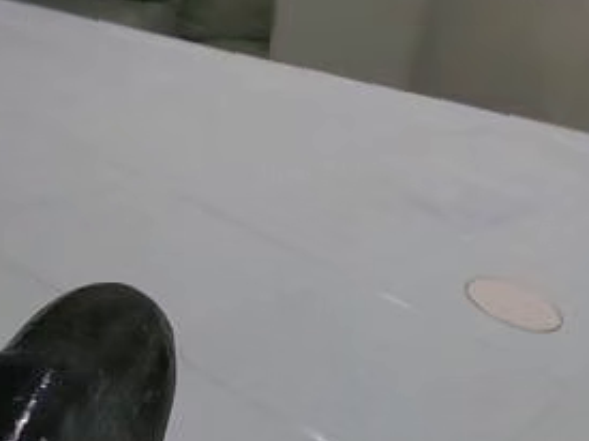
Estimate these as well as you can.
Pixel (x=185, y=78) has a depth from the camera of 30.7 inches.
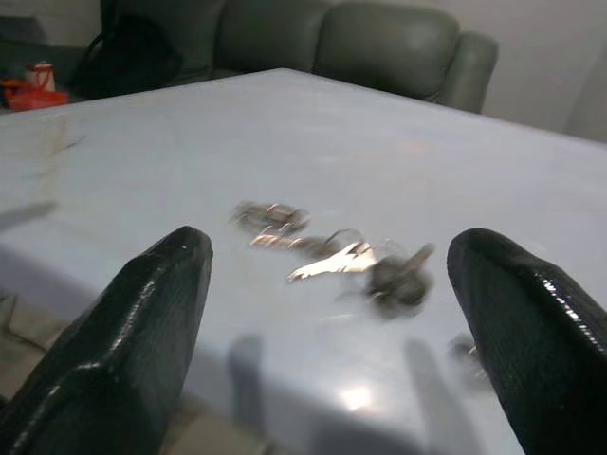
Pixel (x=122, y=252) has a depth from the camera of 8.6 inches.
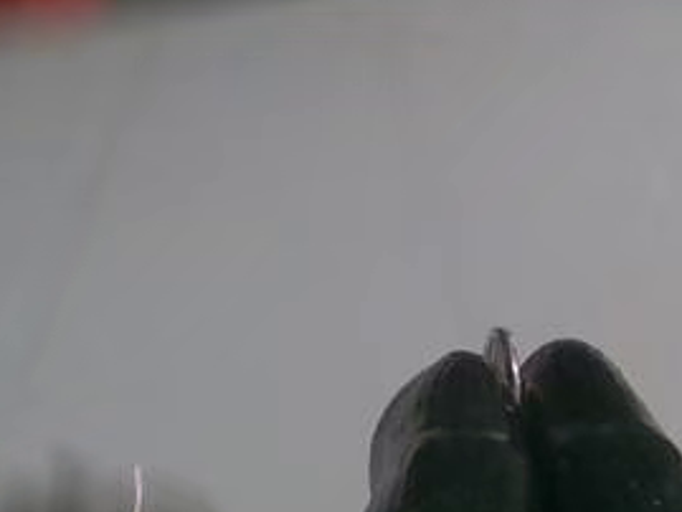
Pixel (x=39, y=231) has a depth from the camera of 11.8 inches.
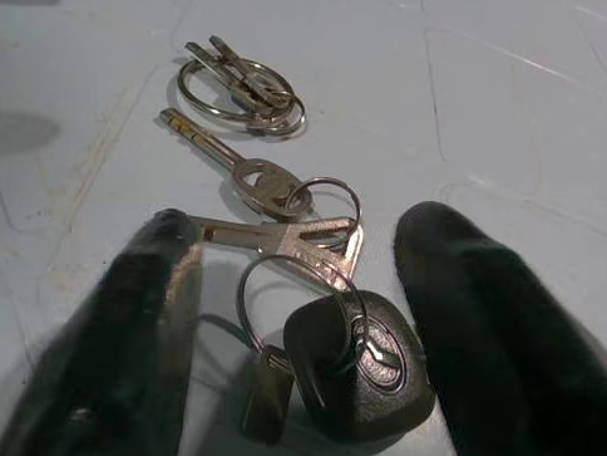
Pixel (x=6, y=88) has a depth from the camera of 5.5 inches.
